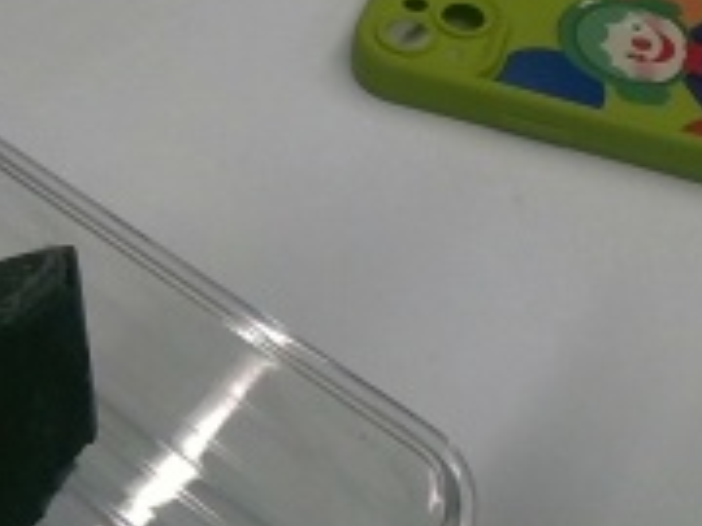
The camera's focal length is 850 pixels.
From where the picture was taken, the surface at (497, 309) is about 20 cm away.
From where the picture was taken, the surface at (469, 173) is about 22 cm away.
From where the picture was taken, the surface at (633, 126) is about 21 cm away.
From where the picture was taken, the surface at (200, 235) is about 21 cm away.
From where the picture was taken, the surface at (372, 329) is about 19 cm away.
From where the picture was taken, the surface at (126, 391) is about 18 cm away.
